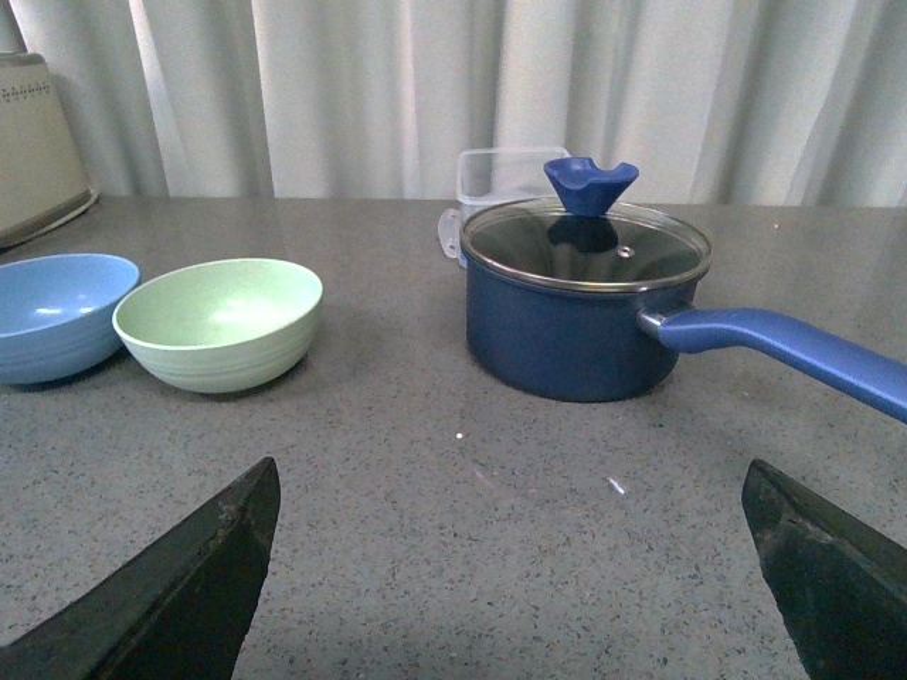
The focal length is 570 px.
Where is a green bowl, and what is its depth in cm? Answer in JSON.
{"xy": [224, 325], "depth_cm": 44.3}
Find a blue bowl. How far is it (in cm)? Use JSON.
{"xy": [58, 298], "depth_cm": 46.0}
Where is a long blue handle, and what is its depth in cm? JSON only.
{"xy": [873, 378], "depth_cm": 23.3}
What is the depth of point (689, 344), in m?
0.31
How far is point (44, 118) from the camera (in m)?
0.67
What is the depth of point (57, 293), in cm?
45.9
